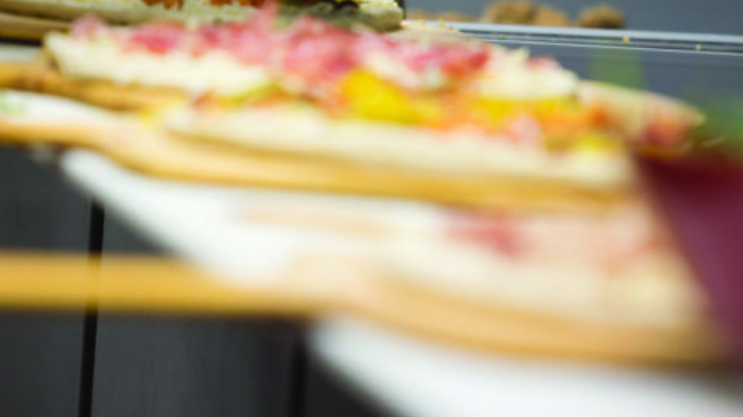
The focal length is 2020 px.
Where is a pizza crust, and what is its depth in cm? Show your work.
Location: (397, 146)
Edges: (166, 117), (633, 174)
Size in pixels = √((633 − 166)² + (174 − 117)²) = 470 px
True size ≈ 22.2 cm
Depth = focal length × true size / size in pixels = 2020 × 22.2 / 470 = 95.4 cm
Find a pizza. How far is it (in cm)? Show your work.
Location: (384, 98)
Edges: (43, 45), (686, 141)
Size in pixels = √((686 − 43)² + (141 − 45)²) = 650 px
True size ≈ 33.2 cm
Depth = focal length × true size / size in pixels = 2020 × 33.2 / 650 = 103.2 cm
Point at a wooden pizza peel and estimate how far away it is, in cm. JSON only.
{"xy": [107, 144], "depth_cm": 97.0}
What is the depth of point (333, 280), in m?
0.830
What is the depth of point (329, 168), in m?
0.943
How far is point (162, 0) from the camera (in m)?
1.275
